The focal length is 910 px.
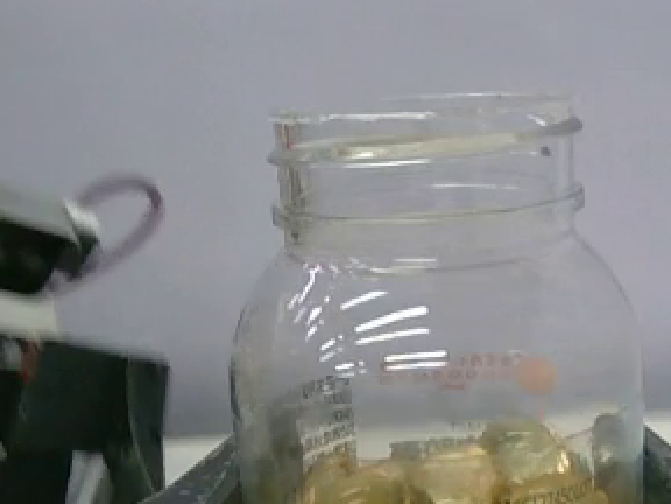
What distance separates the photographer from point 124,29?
2.535 feet

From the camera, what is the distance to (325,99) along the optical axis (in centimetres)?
79.5

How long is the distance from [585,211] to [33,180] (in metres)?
0.492

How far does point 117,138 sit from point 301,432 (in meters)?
0.745

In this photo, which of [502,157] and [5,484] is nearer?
[502,157]

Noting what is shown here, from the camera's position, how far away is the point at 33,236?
41.7 centimetres

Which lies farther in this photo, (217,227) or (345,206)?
(217,227)

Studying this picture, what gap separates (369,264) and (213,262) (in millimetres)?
777

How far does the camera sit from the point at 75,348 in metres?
0.417

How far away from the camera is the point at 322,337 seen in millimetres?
99

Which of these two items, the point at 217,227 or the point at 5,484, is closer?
the point at 5,484

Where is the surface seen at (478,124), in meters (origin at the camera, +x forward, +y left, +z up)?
(0.099, -0.016, 0.014)

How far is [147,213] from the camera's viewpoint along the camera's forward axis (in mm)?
845

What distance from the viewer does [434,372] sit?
0.310 feet

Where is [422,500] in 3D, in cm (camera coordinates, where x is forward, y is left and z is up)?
(9.2, -0.9, -2.6)

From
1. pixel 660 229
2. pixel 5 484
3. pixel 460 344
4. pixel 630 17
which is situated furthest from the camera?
pixel 660 229

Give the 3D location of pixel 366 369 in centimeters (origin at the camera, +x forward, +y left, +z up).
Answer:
(9.6, -0.3, -1.2)

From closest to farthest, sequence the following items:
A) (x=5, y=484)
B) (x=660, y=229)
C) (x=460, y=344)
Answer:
(x=460, y=344)
(x=5, y=484)
(x=660, y=229)

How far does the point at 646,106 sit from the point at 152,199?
44.4 cm

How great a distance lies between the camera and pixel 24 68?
78.9 centimetres

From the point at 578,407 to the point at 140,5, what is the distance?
0.721 metres

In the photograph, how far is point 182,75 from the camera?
78.9 cm

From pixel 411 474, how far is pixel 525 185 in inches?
1.32
